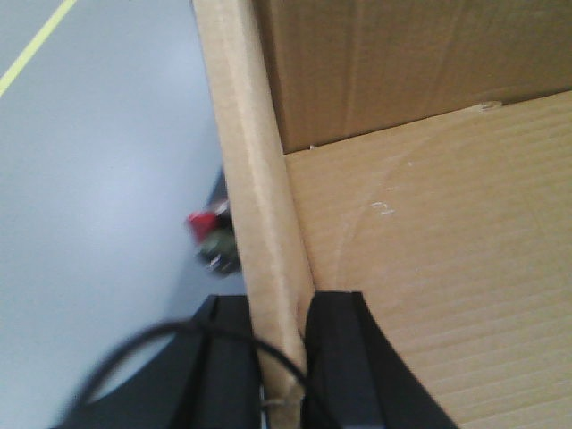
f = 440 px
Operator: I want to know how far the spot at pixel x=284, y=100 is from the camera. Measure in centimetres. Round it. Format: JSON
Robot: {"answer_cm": 28}
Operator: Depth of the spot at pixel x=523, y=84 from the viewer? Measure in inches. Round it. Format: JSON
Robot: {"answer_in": 12}
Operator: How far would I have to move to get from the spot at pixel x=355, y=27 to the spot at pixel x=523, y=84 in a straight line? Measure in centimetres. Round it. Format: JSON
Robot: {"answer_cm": 16}
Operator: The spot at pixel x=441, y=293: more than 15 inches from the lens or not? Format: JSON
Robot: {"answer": false}
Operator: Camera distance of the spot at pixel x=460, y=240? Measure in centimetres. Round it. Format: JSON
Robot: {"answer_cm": 30}
